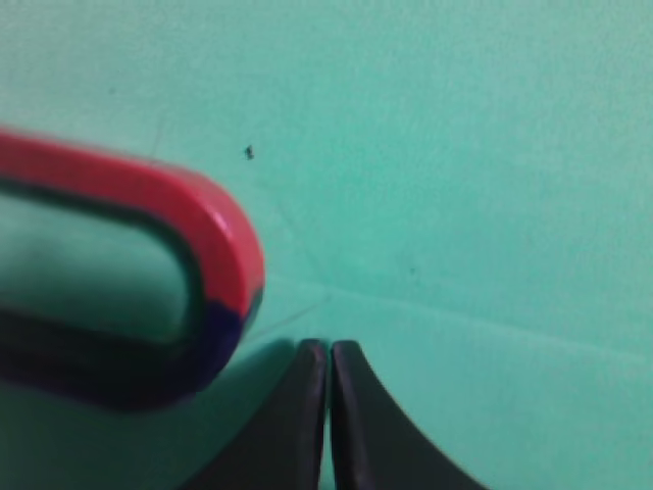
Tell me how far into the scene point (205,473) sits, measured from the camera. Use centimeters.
6.5
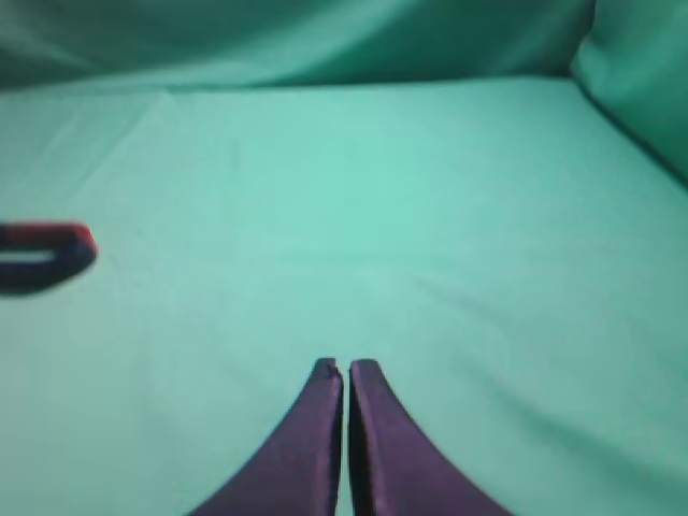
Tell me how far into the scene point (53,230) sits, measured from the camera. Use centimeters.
41.2
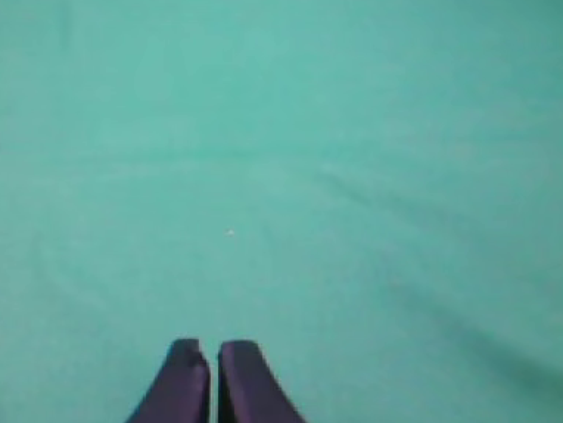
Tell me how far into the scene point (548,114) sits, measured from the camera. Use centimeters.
38.1
